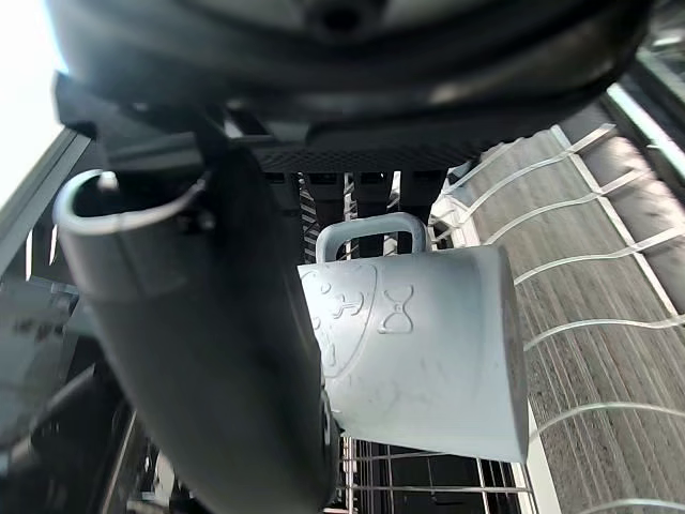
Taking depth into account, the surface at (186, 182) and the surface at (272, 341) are 32 millimeters apart.
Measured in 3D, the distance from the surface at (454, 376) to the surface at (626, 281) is 611 millimeters.
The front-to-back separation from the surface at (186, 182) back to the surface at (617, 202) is 518 millimeters.
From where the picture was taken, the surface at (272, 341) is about 62 millimeters away.
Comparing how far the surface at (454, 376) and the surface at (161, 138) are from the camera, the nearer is the surface at (161, 138).
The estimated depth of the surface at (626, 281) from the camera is 521 millimeters.
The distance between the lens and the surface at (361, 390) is 94 millimeters.
